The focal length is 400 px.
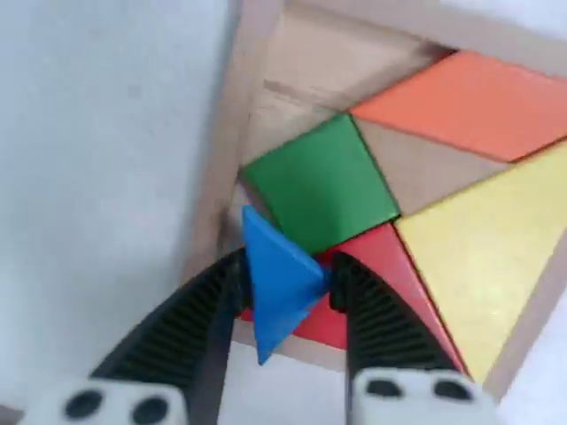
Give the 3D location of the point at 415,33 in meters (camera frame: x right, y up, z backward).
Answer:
(0.032, 0.048, -0.107)

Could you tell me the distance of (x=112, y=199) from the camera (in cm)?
13.8

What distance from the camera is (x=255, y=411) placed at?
15.7 centimetres

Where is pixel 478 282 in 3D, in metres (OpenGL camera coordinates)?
(0.057, -0.021, -0.123)

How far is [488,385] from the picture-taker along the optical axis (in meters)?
0.135

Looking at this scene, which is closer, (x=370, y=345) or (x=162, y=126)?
(x=370, y=345)

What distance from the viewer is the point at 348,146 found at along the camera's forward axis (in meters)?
0.115

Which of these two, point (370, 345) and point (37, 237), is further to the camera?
point (37, 237)

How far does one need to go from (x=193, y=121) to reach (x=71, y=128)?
42mm

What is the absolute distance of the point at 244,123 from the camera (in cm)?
11.9

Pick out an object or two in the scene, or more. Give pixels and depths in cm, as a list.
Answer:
- yellow triangle (487,257): 12.1 cm
- red triangle (376,257): 12.4 cm
- light blue triangle (276,283): 11.7 cm
- green square (323,181): 11.8 cm
- orange parallelogram (461,93): 10.8 cm

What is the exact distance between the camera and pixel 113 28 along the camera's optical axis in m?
0.122

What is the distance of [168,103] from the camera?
127 millimetres

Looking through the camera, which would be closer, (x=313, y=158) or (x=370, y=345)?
(x=370, y=345)

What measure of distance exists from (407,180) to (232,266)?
0.186ft

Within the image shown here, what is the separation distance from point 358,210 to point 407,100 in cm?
3.4

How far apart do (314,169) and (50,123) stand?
8.9cm

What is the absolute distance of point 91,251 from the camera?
0.144 metres
